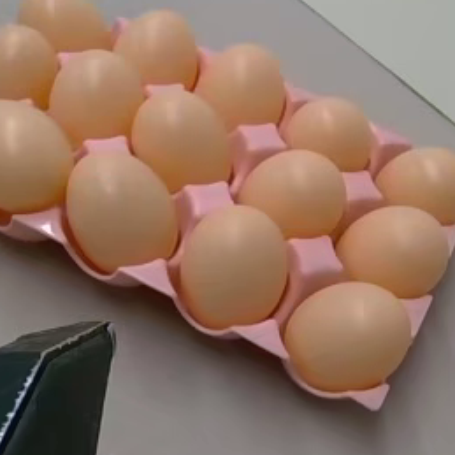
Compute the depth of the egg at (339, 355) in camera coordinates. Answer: 9.3 in
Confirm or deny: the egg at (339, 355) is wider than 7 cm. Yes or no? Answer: No
